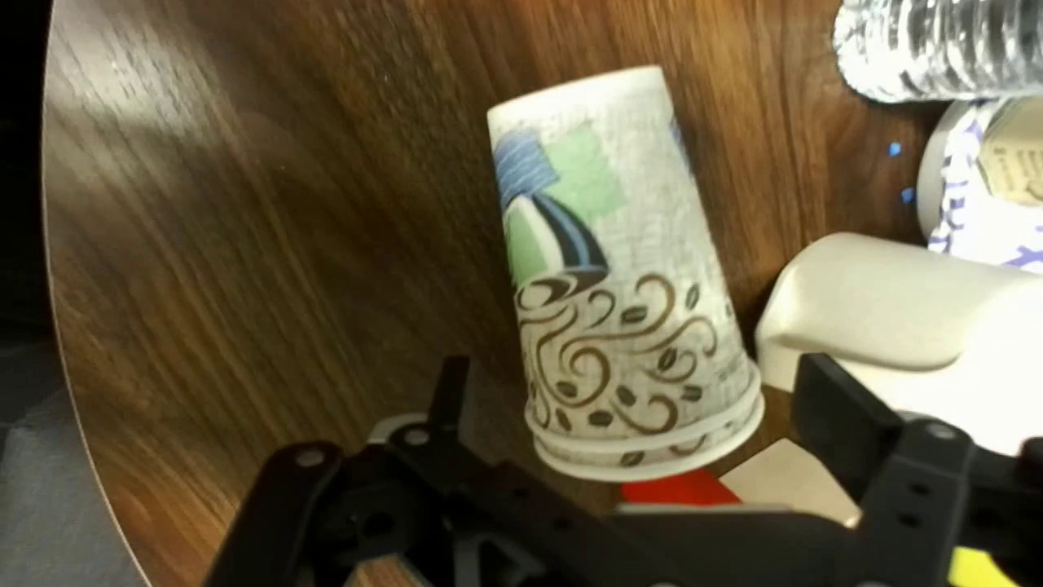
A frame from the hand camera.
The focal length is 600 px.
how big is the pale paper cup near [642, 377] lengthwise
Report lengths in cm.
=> Around 11.3 centimeters long.
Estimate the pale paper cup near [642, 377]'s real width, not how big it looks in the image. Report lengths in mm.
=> Just about 64 millimeters.
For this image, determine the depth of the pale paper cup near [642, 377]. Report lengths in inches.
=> It's about 6.8 inches away.
